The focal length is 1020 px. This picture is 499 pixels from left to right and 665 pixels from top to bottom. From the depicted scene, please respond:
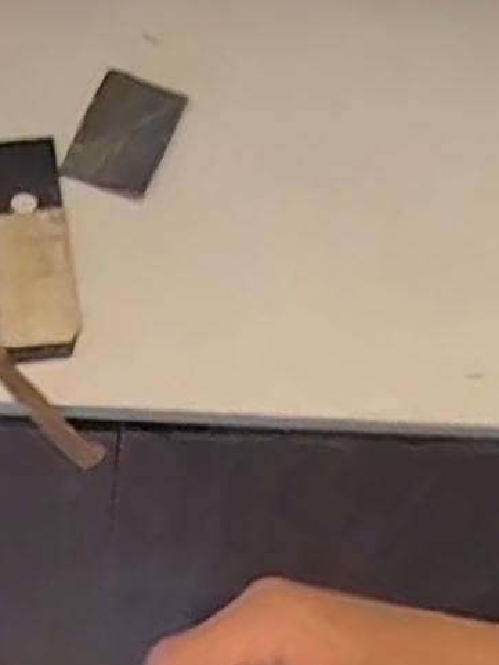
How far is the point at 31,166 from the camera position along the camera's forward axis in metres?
0.686

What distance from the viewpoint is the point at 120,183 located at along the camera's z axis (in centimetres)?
67.6

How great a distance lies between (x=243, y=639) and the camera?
357 millimetres

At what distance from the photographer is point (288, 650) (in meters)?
0.356

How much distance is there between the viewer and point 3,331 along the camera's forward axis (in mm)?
614

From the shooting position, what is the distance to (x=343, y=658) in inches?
14.10

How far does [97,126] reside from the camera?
0.699m

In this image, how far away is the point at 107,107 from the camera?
710mm
